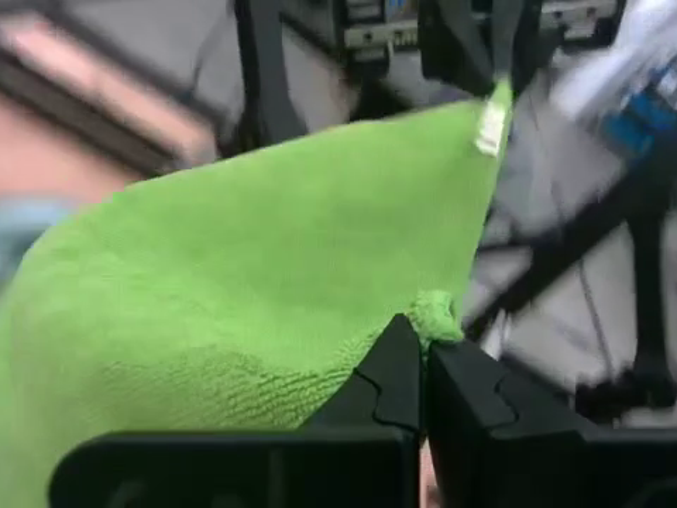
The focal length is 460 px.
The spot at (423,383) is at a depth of 8.5 cm.
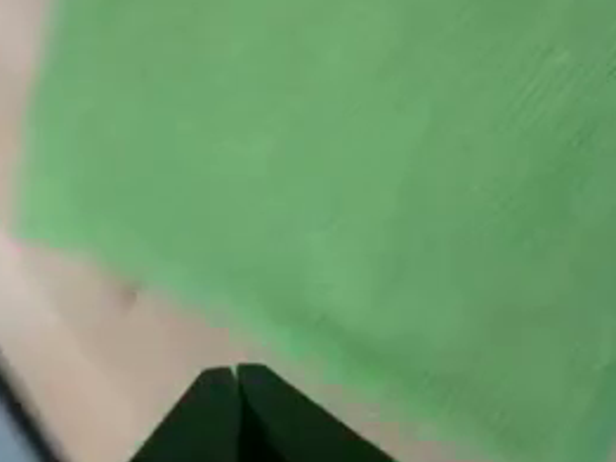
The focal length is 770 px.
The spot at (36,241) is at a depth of 23.9 cm.
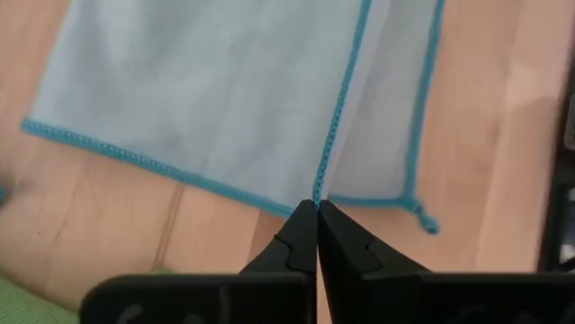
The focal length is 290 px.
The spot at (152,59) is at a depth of 15.8 cm.
